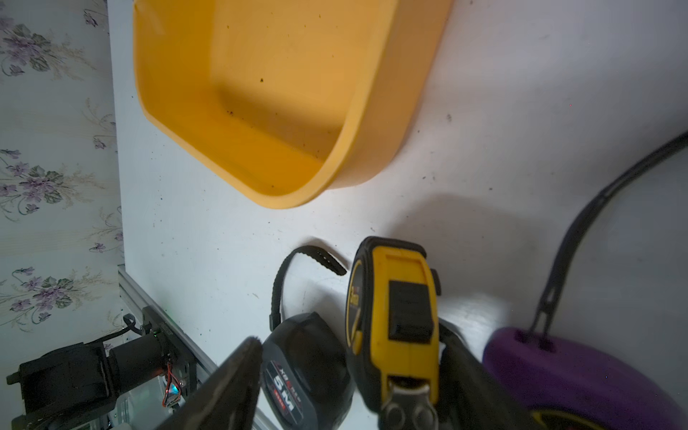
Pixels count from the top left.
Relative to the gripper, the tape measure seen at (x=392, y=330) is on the right.
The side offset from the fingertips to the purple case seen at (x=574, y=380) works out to 3 inches right.
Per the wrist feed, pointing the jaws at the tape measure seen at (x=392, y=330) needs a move up.
